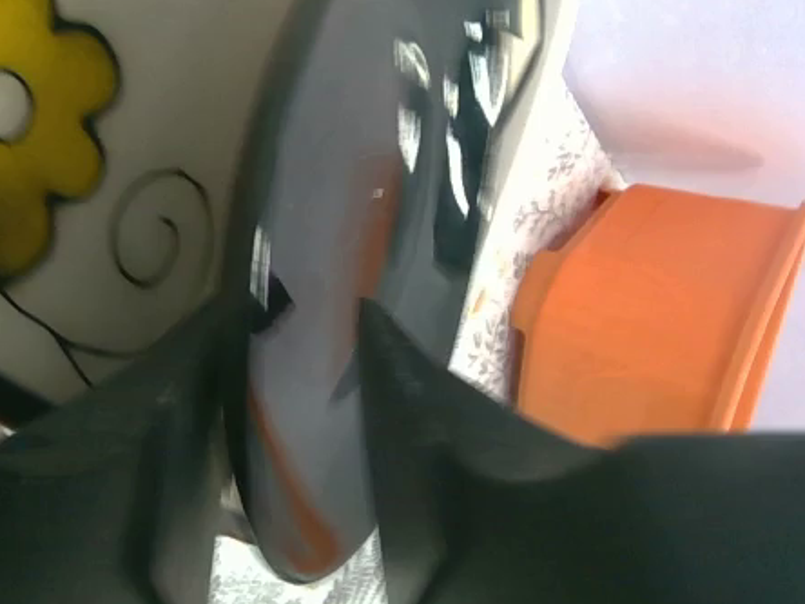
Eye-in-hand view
How far does the arm still need to advance before the fingertips are even with the orange tub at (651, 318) (inches)?
To be level with the orange tub, the gripper must still advance 7.6 inches.
Whether the orange tub is to the gripper's right. Write 1 for yes and 0 for no.
1
